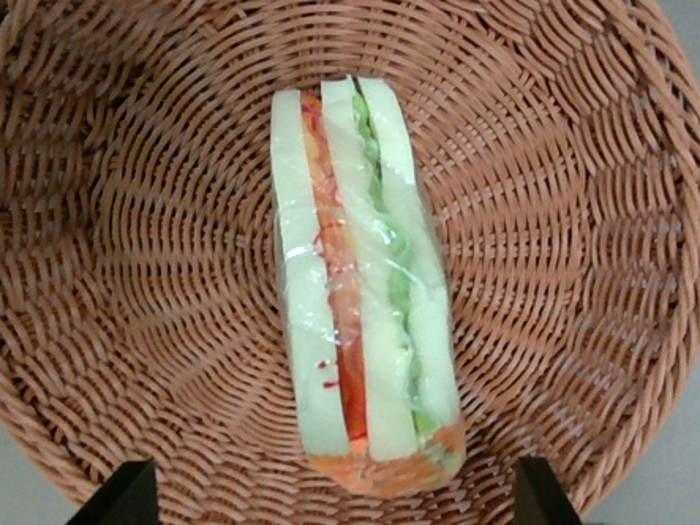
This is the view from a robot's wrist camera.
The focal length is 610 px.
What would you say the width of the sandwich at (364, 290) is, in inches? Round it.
2 inches

